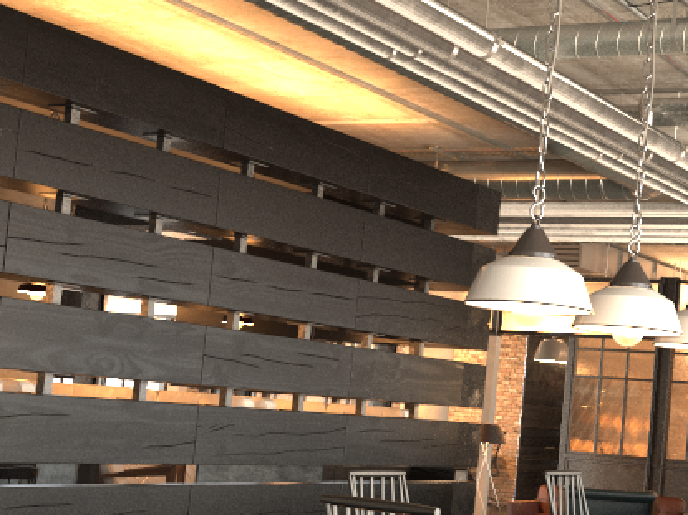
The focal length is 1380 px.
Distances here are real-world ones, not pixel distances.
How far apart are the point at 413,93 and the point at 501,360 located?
11858 mm

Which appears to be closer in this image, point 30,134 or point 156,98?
point 30,134

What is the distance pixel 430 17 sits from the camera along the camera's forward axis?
5262 millimetres

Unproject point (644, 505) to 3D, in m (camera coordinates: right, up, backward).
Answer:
(2.20, -1.83, -9.87)

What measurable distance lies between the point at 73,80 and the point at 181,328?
4.15 feet

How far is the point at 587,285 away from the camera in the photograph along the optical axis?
13.8 metres

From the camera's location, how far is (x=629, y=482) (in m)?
14.3

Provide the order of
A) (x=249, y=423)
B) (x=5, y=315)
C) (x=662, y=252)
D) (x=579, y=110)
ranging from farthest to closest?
(x=662, y=252), (x=249, y=423), (x=579, y=110), (x=5, y=315)

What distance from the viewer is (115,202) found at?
254 inches

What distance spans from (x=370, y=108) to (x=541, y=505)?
18.3 feet

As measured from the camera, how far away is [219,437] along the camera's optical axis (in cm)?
701

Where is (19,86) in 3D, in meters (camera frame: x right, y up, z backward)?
(-1.29, 0.69, -6.10)

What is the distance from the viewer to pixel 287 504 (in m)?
7.44

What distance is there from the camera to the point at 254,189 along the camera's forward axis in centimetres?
721

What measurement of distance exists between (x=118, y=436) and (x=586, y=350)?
9.13 meters

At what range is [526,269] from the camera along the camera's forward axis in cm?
365

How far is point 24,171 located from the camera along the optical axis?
6051 mm

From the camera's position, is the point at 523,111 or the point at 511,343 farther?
the point at 511,343

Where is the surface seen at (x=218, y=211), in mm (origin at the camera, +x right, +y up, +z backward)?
(-581, 216, -6993)

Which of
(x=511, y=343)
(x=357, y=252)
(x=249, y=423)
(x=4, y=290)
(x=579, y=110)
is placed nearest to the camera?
(x=579, y=110)

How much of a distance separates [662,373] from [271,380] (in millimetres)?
6810

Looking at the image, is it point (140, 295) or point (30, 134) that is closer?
point (30, 134)

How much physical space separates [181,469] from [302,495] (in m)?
0.90
